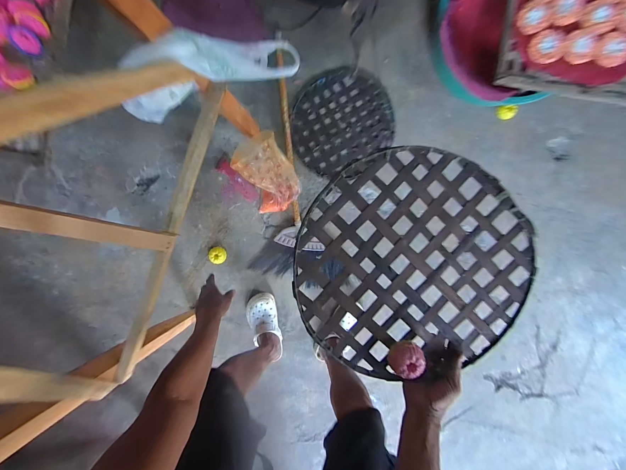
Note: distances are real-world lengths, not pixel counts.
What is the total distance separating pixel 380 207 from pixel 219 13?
0.898 metres

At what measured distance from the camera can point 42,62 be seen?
0.687 m

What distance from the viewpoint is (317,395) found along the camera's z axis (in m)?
1.000

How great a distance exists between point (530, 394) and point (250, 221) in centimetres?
118.8

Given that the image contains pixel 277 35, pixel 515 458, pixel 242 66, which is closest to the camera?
pixel 242 66

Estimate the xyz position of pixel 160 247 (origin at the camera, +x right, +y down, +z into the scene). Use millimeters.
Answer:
(-293, 23, 539)

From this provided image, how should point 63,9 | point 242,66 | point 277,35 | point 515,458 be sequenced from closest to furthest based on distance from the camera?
point 242,66, point 63,9, point 277,35, point 515,458

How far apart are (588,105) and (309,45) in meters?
0.958

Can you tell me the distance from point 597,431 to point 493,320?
103.4cm

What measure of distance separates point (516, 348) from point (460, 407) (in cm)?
30.0

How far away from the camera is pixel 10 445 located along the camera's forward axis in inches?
14.86

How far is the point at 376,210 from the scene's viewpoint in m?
0.474

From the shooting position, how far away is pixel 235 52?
44.5cm

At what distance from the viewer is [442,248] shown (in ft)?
1.602

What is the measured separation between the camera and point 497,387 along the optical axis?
40.69 inches

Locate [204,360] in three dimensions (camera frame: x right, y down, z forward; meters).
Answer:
(-0.187, 0.216, 0.485)

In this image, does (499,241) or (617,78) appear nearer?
(499,241)

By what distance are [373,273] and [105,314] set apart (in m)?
1.021

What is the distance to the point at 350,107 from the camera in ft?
3.178

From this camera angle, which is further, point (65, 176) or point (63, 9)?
point (65, 176)

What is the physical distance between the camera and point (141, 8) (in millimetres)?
331

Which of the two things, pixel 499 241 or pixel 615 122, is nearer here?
pixel 499 241

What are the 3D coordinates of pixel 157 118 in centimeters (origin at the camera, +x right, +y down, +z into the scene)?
(-25.6, -19.0, 46.2)
